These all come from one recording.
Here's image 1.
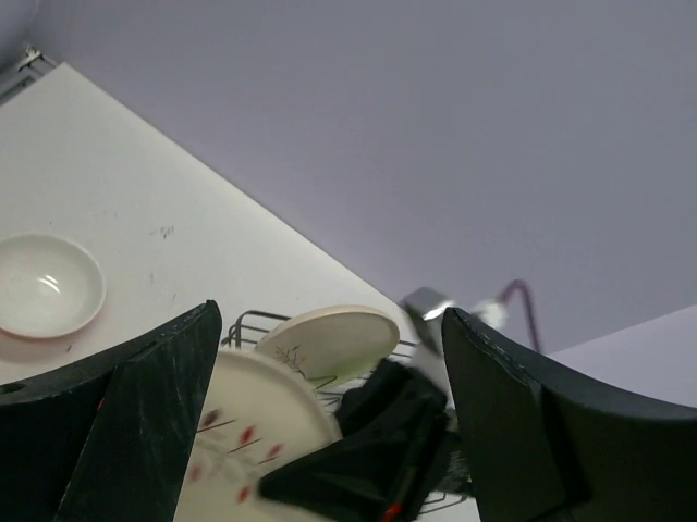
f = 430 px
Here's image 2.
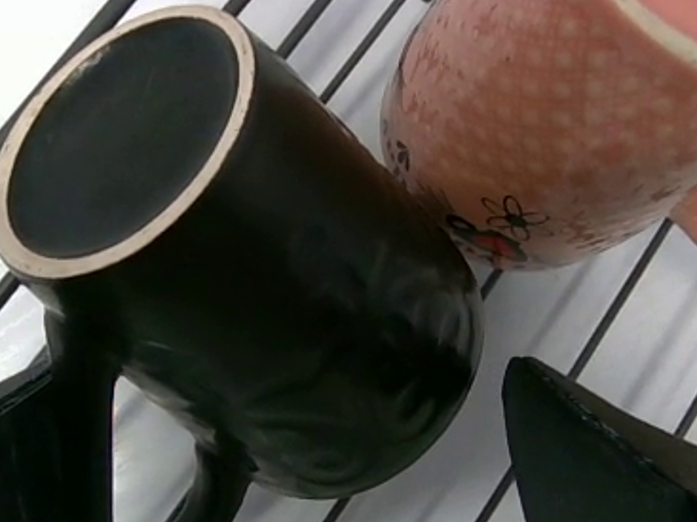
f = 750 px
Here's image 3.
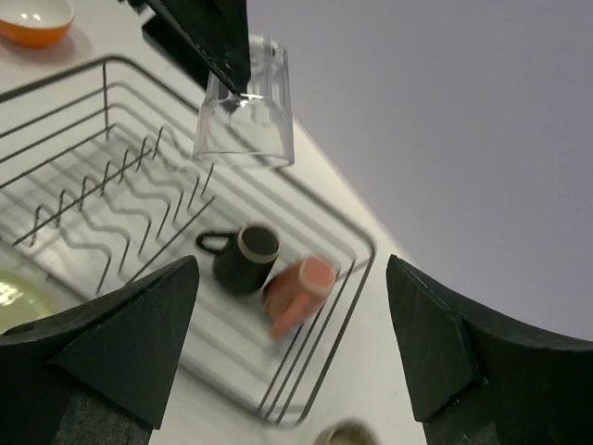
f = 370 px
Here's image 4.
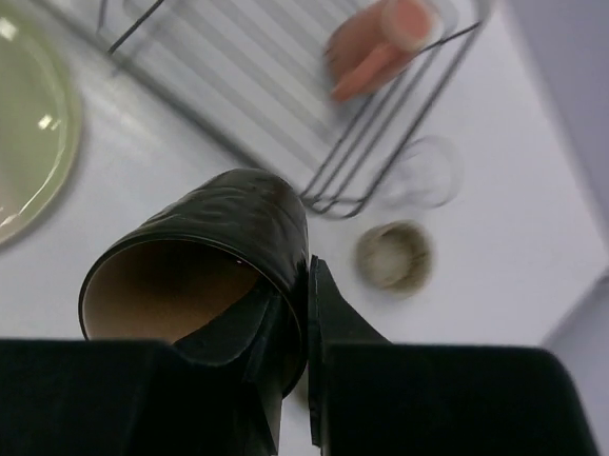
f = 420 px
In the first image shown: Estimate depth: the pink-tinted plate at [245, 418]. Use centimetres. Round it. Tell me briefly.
Approximately 25 cm.

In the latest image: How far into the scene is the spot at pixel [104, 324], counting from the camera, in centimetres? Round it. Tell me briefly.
It's roughly 13 cm from the lens.

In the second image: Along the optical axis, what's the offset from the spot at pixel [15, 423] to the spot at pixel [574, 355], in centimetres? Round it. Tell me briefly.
10 cm more distance.

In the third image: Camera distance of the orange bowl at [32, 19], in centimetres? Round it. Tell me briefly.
It's 53 cm away.

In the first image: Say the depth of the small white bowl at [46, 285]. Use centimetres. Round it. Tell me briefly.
Somewhere near 47 cm.

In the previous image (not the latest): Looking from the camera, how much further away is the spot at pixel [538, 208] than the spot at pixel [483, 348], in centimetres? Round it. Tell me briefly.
The spot at pixel [538, 208] sits 41 cm further back.

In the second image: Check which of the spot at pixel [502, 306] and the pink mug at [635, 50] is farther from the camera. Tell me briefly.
Farther: the spot at pixel [502, 306]

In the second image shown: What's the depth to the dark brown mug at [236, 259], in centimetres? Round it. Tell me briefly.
Looks like 10 cm.

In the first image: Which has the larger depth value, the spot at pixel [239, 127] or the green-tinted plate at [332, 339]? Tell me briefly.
The spot at pixel [239, 127] sits farther back.

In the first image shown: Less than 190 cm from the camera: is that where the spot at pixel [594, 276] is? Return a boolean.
True

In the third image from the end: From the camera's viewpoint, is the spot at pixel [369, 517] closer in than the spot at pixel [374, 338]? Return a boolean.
False

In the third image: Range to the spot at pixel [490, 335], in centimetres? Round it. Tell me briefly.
Estimated at 7 cm.

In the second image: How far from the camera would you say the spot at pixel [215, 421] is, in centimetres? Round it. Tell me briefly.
It's 12 cm away.

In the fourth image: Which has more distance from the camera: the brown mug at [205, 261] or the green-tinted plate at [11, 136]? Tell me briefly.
It's the green-tinted plate.

